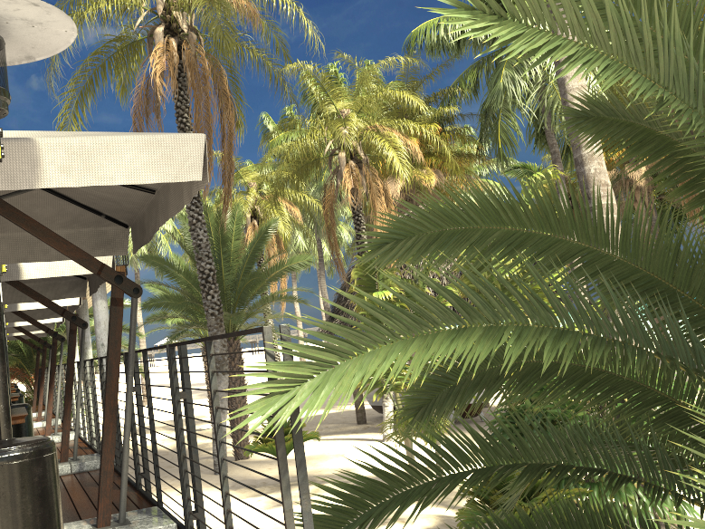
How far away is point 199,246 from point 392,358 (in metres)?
15.7

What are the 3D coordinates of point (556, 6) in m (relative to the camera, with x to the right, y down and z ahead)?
(0.58, -0.73, 2.29)

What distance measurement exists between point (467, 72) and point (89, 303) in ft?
50.7

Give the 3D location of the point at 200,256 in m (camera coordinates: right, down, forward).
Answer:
(-3.39, -0.17, 17.79)

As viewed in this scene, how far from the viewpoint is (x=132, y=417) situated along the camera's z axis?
18.7 feet

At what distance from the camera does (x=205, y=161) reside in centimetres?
351

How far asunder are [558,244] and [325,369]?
152 centimetres

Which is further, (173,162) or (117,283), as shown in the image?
(117,283)

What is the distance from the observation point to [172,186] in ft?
13.8

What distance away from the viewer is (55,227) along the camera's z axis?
17.7ft

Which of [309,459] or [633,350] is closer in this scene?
[633,350]

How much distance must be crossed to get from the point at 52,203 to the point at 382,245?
2344 mm

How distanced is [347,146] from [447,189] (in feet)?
49.3

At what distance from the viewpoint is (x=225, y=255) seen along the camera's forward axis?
1920 centimetres

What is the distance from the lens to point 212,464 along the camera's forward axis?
19196 mm

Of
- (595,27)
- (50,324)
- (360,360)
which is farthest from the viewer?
(50,324)

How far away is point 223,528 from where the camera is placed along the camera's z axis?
12006mm

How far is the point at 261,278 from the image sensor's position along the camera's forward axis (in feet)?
58.3

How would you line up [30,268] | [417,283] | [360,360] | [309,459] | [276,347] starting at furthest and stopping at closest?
[276,347] > [309,459] > [417,283] > [30,268] > [360,360]

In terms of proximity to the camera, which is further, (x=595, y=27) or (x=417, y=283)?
(x=417, y=283)

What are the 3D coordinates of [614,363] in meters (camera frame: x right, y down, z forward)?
(1.26, 0.47, 3.90)

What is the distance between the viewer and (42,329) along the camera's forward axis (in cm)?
1050

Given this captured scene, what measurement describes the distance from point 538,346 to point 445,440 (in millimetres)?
917
